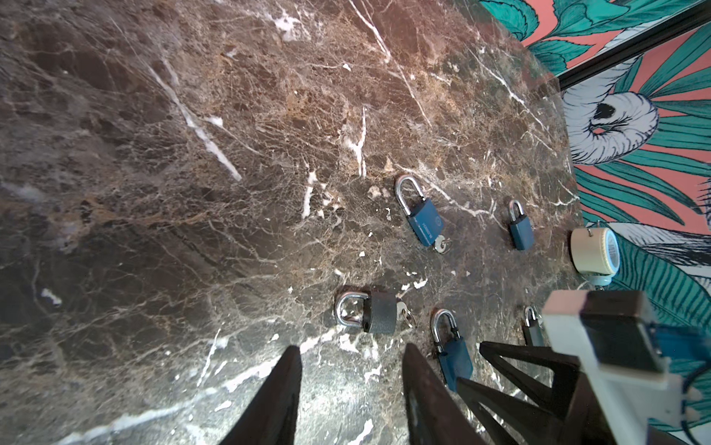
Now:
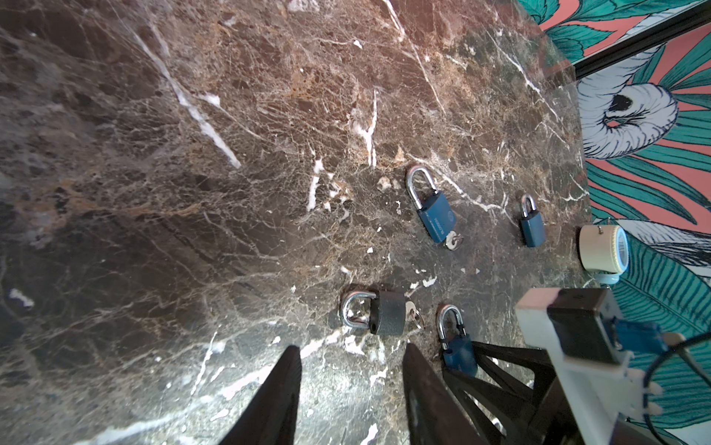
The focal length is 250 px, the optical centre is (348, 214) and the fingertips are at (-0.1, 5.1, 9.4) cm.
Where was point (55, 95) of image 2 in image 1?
[82, 122]
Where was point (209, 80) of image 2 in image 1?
[213, 104]
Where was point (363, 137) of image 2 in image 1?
[353, 150]
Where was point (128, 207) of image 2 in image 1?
[142, 217]
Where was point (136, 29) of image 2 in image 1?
[150, 64]
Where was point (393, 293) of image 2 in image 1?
[385, 294]
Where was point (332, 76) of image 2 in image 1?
[323, 97]
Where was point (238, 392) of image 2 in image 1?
[240, 385]
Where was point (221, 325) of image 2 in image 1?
[224, 323]
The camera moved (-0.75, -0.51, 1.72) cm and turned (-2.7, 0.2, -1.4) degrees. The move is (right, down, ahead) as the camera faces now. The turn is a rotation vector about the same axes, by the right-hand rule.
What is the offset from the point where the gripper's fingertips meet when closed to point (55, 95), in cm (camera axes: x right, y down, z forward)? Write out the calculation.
In image 1: (82, 122)
Lens distortion: small
Corrected for the turn = (82, 122) rotated by (2.7, -0.2, 1.4) degrees = (77, 101)
Disparity in x = 77 - 55 = 22 px
Pixels from centre = 77 - 348 = -271 px
Depth = (focal length * move right - pixels from centre * move ahead) / disparity = (250 * (-0.75) - (-271) * 1.72) / 22 = (-187.5 - (-466.12)) / 22 = 278.62 / 22 = 12.7 cm
Right of the camera ~ -14.9 cm
Down from the camera ~ -5.6 cm
Offset = (right, down, depth) - fingertips = (-14.9, -5.6, 12.7) - (-0.1, 5.1, 9.4) = (-14.8, -10.7, 3.3) cm
If I closed now, would that point be between the fingertips? no
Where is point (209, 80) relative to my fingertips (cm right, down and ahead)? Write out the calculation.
In image 1: (213, 104)
Lens distortion: small
Corrected for the turn = (213, 104) rotated by (2.7, -0.2, 1.4) degrees = (212, 86)
Disparity in y = 86 - 80 = 6 px, too small to triangulate
Estimated depth ~ 15.8 cm
Right of the camera ~ -8.8 cm
Down from the camera ~ -7.9 cm
Offset = (right, down, depth) - fingertips = (-8.8, -7.9, 15.8) - (-0.1, 5.1, 9.4) = (-8.7, -13.0, 6.4) cm
If I closed now, would that point be between the fingertips? no
